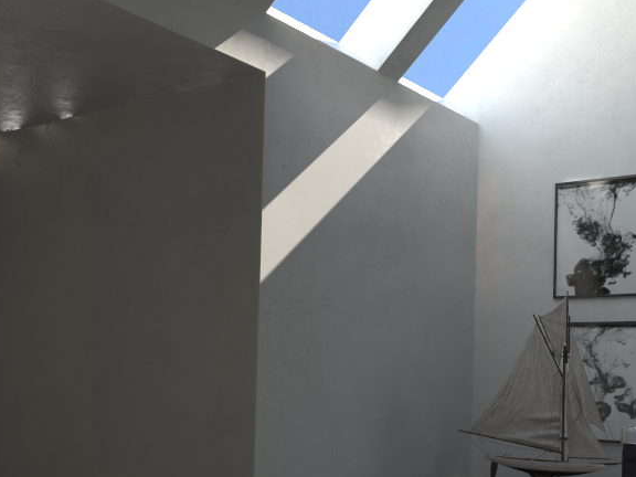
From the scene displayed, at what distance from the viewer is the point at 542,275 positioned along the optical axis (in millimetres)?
4970

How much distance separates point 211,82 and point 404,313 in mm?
1412

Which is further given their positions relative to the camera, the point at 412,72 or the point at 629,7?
the point at 412,72

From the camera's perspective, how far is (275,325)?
12.4ft

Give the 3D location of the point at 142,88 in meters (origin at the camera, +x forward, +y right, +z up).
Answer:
(4.09, -0.72, 0.61)

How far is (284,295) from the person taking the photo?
3.84m

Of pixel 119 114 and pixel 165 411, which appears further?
pixel 119 114

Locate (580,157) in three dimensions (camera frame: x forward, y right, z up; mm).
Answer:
(4953, 1305, 391)

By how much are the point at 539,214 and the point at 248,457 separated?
220 cm

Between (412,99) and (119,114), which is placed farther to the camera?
(412,99)

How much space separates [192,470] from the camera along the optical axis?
3790 millimetres

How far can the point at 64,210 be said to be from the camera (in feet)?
14.7

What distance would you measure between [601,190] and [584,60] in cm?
67

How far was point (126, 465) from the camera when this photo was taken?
4.01 m

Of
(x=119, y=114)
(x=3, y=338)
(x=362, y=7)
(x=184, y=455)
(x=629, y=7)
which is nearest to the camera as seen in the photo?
(x=184, y=455)

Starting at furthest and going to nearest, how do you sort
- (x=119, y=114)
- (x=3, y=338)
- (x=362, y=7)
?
(x=362, y=7) > (x=3, y=338) > (x=119, y=114)

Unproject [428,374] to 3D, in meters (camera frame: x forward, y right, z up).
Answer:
(4.72, 0.54, -0.67)

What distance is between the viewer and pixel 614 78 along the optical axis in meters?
4.92

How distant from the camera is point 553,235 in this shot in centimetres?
497

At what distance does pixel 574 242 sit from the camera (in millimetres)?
4888

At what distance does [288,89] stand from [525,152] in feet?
5.46

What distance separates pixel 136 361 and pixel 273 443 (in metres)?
0.75

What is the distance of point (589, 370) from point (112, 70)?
8.65ft
